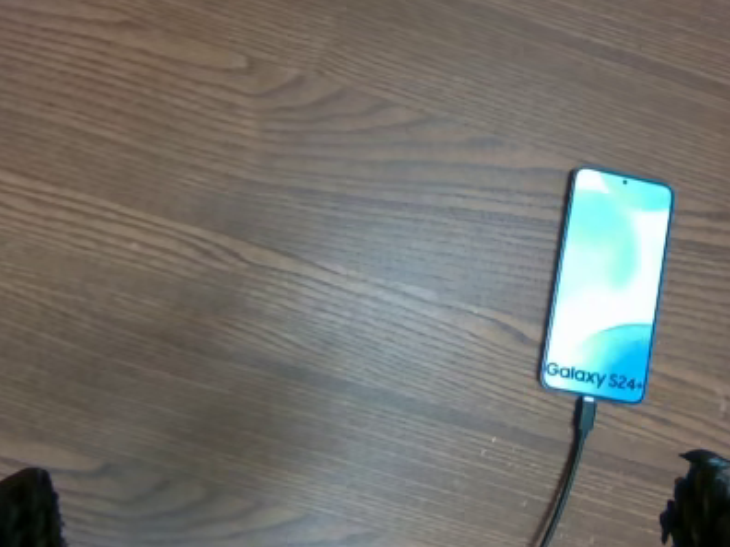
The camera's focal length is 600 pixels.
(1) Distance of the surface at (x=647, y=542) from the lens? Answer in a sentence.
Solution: The photo places the surface at (x=647, y=542) at a depth of 0.415 meters.
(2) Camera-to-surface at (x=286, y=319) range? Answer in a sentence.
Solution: The surface at (x=286, y=319) is at a depth of 0.397 meters.
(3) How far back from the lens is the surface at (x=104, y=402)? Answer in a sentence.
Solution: Measured from the camera, the surface at (x=104, y=402) is 0.378 meters away.
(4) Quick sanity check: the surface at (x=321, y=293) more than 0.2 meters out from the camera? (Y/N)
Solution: Y
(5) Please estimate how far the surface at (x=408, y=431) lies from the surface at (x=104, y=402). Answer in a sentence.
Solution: A straight line from the surface at (x=408, y=431) to the surface at (x=104, y=402) would be 0.200 meters long.
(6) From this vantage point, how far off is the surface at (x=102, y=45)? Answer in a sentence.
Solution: The photo places the surface at (x=102, y=45) at a depth of 0.398 meters.
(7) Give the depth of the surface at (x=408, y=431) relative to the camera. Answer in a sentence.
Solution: Relative to the camera, the surface at (x=408, y=431) sits at a depth of 0.401 meters.
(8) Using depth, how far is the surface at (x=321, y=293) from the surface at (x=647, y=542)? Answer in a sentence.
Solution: The actual distance between the surface at (x=321, y=293) and the surface at (x=647, y=542) is close to 0.286 meters.
